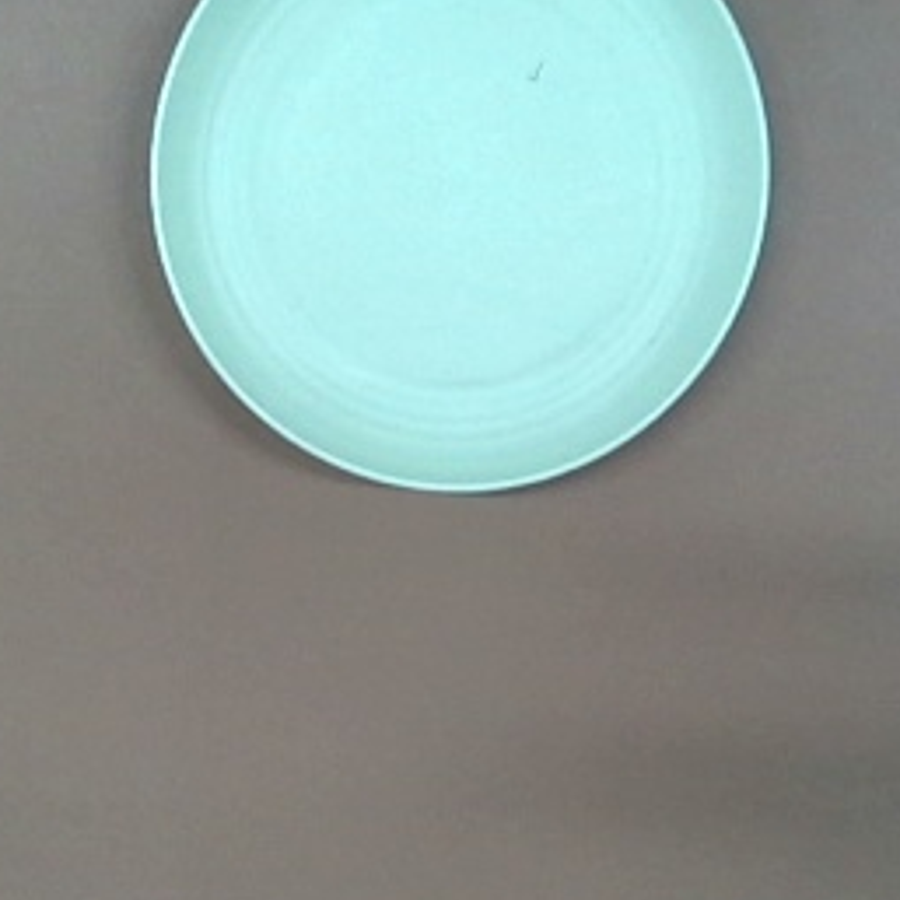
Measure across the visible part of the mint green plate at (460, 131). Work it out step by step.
Real span ≈ 22.6 cm
Edges: (152, 171), (768, 171)
Span in the image = 768 − 152 = 616 px
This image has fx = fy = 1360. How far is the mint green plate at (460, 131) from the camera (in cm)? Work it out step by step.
Depth = focal length × real span ÷ span in the image = 1360 × 22.6 ÷ 616 = 49.9 cm
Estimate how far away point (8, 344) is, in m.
0.53
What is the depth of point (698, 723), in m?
0.57
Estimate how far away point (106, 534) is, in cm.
54.8
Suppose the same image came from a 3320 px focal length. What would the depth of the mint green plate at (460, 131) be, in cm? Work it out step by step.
Depth = focal length × real span ÷ span in the image = 3320 × 22.6 ÷ 616 = 121.8 cm
